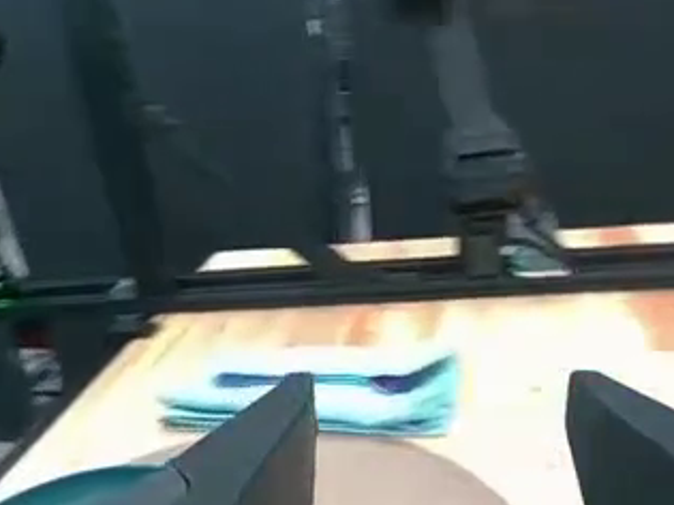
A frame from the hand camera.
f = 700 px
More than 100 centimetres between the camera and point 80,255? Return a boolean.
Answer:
True
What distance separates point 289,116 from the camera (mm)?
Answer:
Roughly 1439 millimetres.
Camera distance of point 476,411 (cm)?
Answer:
Roughly 52.3 centimetres.
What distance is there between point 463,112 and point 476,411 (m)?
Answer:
Roughly 0.290 metres.
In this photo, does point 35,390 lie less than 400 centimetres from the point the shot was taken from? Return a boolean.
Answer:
True
